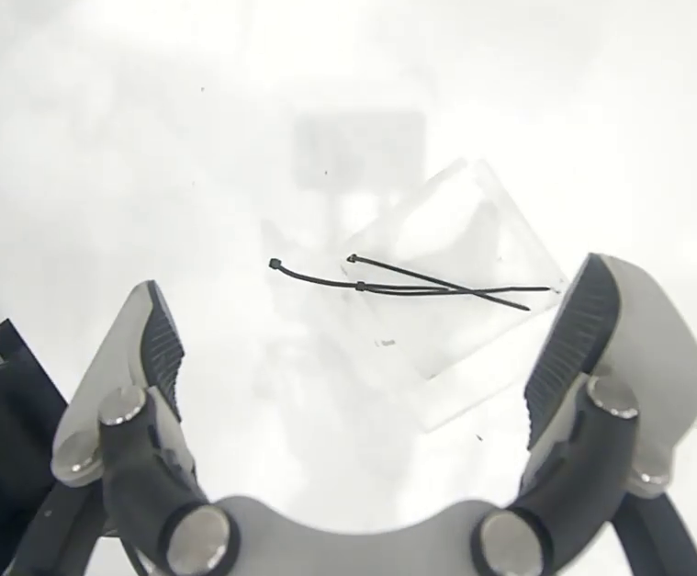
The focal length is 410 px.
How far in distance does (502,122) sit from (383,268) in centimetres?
9.4

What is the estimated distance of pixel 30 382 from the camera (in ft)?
1.891

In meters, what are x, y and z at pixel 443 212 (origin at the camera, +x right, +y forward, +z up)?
(0.049, 0.207, 0.040)

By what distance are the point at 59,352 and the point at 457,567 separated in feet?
0.958

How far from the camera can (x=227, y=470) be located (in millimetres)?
274

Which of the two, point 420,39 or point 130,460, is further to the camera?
point 420,39

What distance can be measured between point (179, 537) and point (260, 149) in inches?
7.48

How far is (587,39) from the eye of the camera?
0.175 m

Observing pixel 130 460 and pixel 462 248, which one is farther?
pixel 462 248

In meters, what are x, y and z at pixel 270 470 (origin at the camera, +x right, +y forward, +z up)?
(-0.048, 0.269, -0.113)

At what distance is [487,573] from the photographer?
2.20 inches

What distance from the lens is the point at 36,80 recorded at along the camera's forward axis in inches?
8.90

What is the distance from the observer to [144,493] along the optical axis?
70 mm

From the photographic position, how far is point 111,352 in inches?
3.82

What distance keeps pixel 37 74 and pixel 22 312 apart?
0.475 feet

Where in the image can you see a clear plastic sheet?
(468, 354)

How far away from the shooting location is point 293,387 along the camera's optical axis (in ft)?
0.820

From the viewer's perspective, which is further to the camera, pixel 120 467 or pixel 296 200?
pixel 296 200
